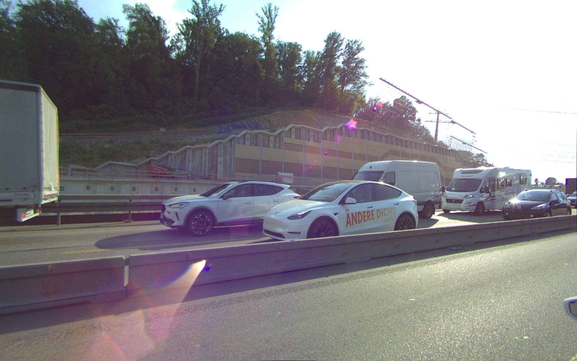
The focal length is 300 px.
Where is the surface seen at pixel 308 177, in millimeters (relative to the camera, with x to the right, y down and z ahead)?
(3215, -897, 54118)

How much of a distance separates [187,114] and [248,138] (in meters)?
25.8

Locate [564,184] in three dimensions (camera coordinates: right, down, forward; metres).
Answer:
(35.54, 0.19, 38.44)

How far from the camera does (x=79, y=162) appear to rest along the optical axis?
1646 inches

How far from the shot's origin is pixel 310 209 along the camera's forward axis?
22.6 feet

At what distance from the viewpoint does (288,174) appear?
51458 millimetres

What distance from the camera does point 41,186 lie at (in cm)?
711

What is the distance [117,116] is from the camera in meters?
63.8

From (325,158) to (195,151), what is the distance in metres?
27.7

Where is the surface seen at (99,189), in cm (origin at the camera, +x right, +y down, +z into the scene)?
(-2405, 76, 3710)

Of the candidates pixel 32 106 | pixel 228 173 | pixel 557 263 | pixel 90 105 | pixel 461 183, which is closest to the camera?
pixel 557 263

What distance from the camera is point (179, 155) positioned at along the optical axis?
4709cm

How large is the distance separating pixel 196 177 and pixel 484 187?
3616 centimetres

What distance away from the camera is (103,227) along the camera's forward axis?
29.9ft

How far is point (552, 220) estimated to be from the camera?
37.4 feet

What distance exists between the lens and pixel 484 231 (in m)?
8.64

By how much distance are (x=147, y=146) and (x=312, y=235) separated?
48.5m

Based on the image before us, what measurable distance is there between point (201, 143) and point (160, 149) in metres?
7.02

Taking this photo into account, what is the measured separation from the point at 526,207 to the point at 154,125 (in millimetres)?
66267

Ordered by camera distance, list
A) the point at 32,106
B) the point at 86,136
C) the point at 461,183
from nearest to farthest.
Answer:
the point at 32,106 → the point at 461,183 → the point at 86,136

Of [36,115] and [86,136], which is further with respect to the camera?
[86,136]

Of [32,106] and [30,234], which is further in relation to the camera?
[30,234]
